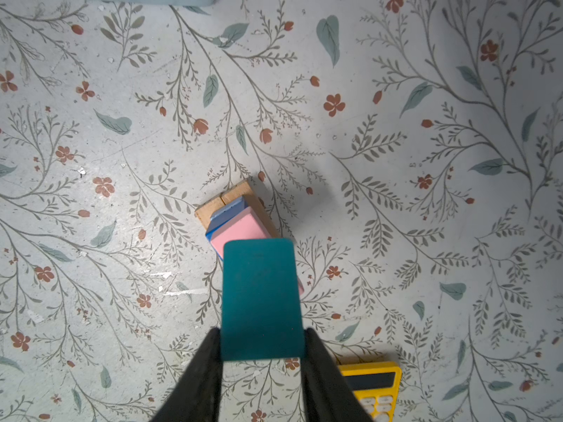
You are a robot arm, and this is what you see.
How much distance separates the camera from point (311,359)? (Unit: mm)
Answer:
78 millimeters
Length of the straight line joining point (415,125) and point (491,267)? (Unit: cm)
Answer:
16.5 centimeters
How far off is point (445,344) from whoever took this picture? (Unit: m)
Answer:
0.279 meters
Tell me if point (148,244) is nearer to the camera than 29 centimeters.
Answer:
Yes
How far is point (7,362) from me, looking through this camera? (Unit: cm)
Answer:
21.1 centimeters
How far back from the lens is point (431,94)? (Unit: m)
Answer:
0.207 meters
